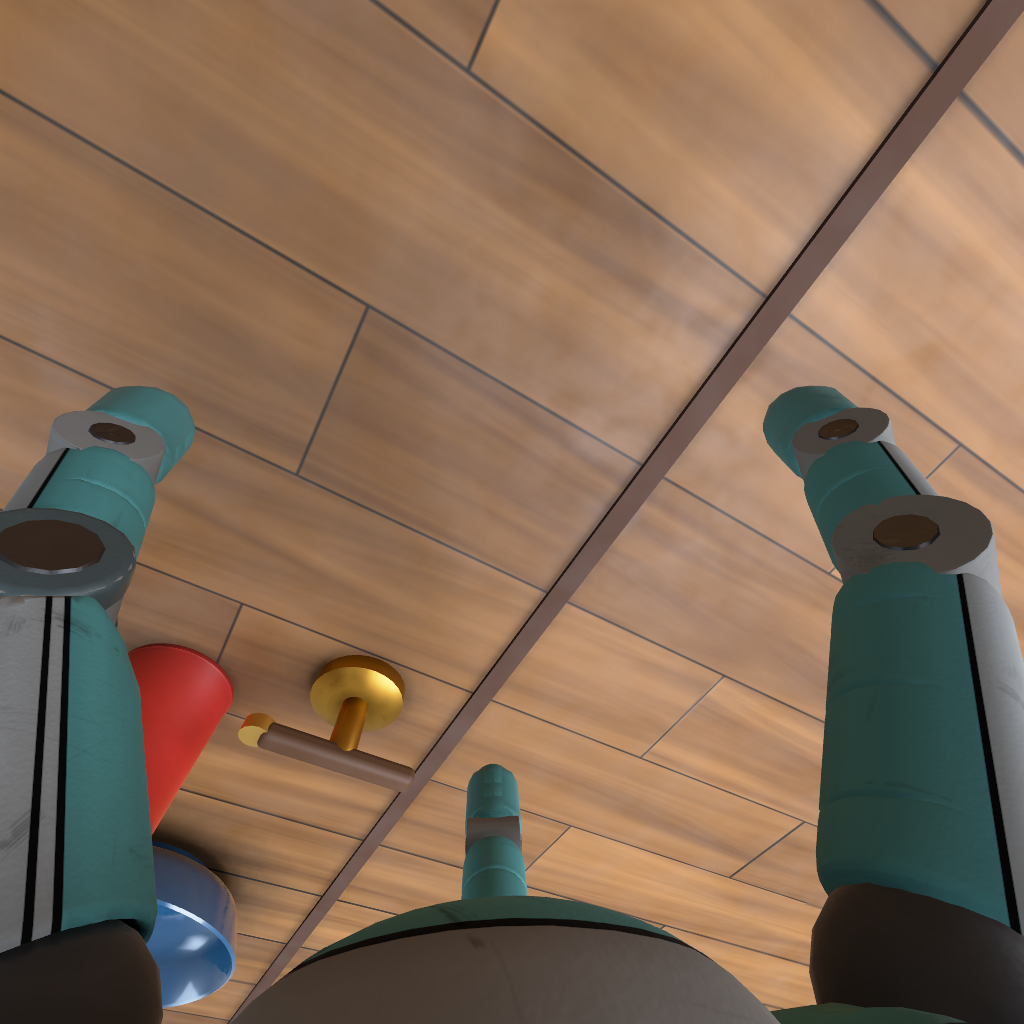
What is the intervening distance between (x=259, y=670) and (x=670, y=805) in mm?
315

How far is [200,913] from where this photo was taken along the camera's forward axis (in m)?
0.33

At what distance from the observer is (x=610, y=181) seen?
7.56 inches

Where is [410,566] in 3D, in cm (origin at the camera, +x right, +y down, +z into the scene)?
(-5.6, 3.0, 26.9)

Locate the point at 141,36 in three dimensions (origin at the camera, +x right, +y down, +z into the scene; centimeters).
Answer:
(-12.8, -16.4, 16.8)

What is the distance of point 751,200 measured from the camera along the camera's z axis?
0.20 m

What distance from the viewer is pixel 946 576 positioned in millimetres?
73

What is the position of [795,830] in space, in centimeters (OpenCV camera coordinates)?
(23.1, 25.9, 39.7)

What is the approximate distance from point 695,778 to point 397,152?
419mm

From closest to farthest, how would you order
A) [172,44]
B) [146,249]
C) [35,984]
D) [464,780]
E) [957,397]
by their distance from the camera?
[35,984] → [172,44] → [146,249] → [957,397] → [464,780]

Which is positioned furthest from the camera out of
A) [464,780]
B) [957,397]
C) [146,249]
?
[464,780]

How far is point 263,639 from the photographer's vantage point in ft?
0.95

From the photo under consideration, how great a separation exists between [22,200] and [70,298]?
3.5cm

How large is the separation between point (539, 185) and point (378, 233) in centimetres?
6.7

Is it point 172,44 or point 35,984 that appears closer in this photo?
point 35,984

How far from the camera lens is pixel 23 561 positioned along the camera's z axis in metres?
0.07

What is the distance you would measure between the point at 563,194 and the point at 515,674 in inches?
10.10

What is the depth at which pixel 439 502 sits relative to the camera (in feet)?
0.83

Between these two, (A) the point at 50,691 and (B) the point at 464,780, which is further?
(B) the point at 464,780

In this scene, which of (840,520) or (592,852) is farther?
(592,852)

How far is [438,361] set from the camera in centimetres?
22.1

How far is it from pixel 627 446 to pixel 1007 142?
184 millimetres

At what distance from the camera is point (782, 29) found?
0.17 metres
